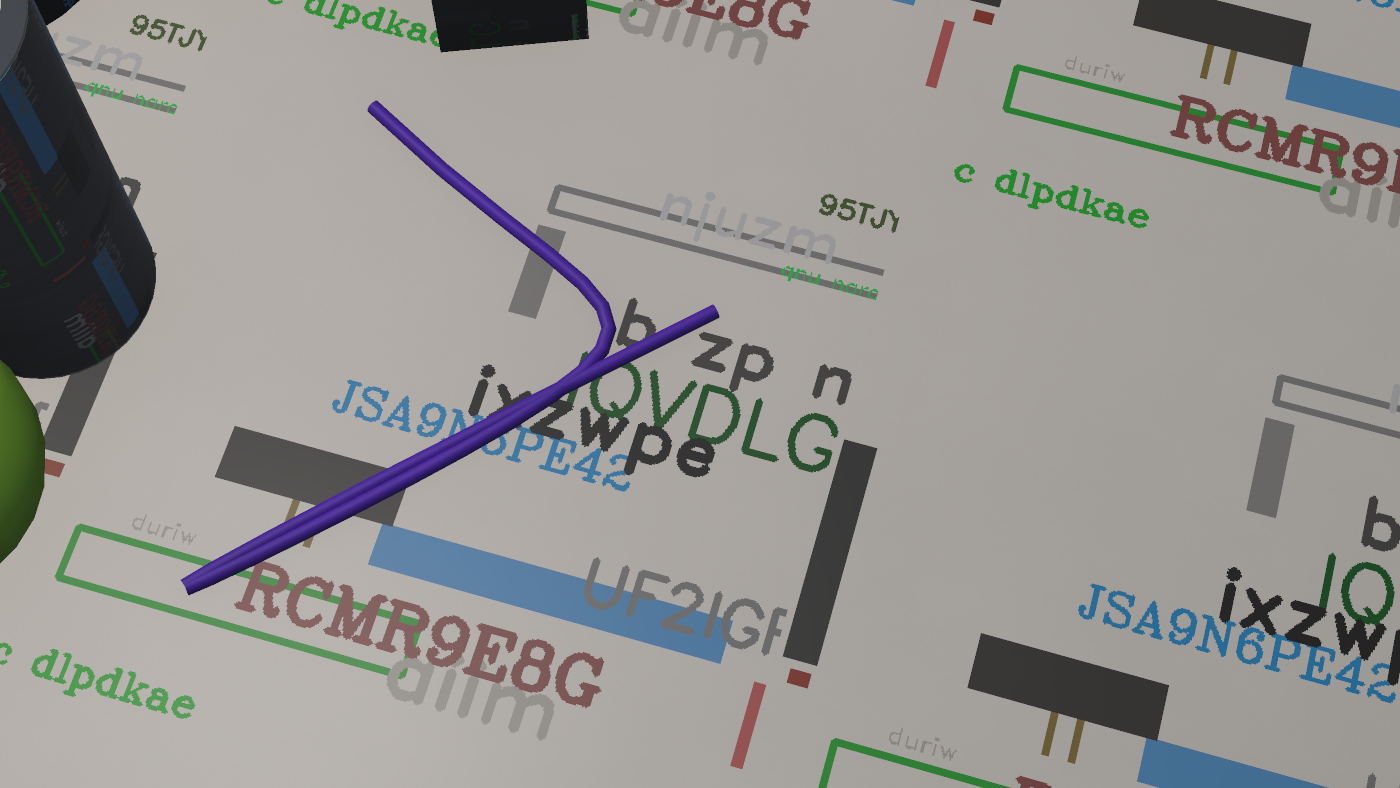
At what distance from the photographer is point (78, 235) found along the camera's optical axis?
0.522m

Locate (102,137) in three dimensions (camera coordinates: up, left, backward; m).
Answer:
(0.067, 0.157, -0.600)

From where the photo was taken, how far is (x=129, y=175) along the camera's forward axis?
59.6cm

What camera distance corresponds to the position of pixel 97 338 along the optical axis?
56.1 cm

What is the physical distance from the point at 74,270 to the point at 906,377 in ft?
0.669

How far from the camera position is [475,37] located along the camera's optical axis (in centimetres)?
60.5

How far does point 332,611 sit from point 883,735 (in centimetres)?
13.6

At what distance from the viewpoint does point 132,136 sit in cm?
60.0

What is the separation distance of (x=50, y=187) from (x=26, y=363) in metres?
0.076

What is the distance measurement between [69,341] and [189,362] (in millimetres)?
33

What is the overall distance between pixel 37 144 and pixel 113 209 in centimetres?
5.3

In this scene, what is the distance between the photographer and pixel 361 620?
1.807ft

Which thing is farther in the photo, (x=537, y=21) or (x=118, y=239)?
(x=537, y=21)

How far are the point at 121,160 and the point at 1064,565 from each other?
0.264m

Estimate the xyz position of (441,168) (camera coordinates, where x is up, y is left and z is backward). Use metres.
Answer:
(0.059, 0.067, -0.593)

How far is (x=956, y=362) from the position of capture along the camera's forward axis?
0.578 m

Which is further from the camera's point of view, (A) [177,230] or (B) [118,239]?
(A) [177,230]

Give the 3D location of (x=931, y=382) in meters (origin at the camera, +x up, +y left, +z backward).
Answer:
(0.003, -0.058, -0.576)

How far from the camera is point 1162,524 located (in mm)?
562

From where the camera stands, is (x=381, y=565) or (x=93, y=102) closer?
(x=381, y=565)

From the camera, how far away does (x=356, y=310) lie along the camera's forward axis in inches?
22.91
